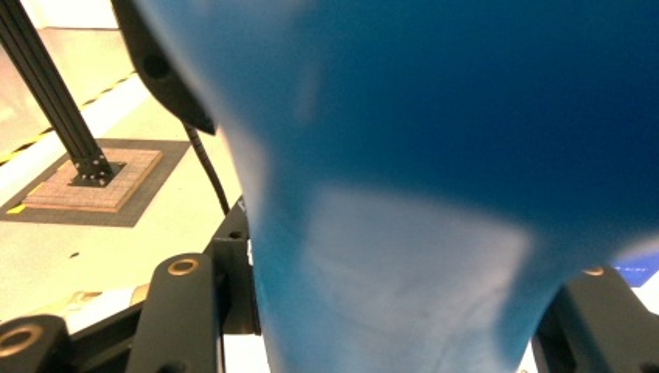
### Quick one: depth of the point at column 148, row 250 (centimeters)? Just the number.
95.3

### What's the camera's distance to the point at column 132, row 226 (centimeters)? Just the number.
102.0

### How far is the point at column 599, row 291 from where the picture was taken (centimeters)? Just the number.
6.5

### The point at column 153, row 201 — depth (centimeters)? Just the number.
110.3

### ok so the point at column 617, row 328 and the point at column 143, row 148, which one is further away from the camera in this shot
point at column 143, row 148

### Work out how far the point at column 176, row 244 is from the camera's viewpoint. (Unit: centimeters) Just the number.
97.2

